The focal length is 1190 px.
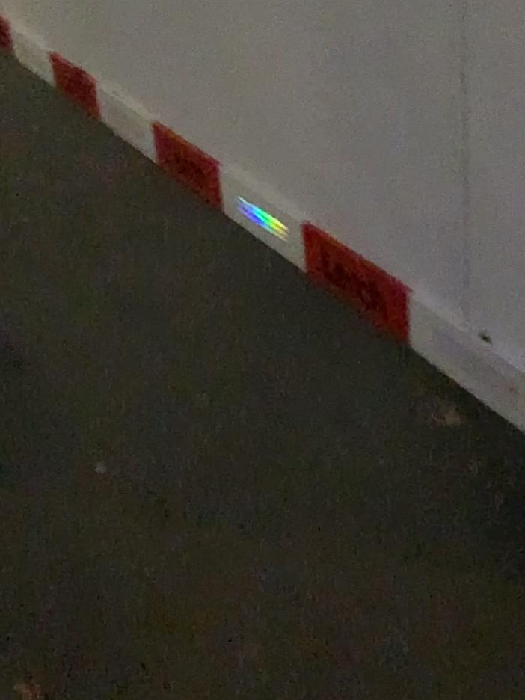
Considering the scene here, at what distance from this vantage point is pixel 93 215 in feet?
11.7

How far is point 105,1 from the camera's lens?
3.94 metres

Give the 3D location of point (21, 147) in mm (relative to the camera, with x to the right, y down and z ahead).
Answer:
(-822, -690, 4123)

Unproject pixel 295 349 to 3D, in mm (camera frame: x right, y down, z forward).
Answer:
(79, -1, 2775)

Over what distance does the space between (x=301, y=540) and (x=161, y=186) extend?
1804mm

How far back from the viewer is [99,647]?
79.3 inches

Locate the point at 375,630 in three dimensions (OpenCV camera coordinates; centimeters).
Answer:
(19, 47, 198)

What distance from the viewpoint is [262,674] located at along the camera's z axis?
1.92m

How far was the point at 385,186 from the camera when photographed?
8.74 ft

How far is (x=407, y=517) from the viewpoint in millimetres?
2212

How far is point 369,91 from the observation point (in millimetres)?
2600

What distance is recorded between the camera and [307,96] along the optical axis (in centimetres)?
287

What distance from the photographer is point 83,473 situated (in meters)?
2.43
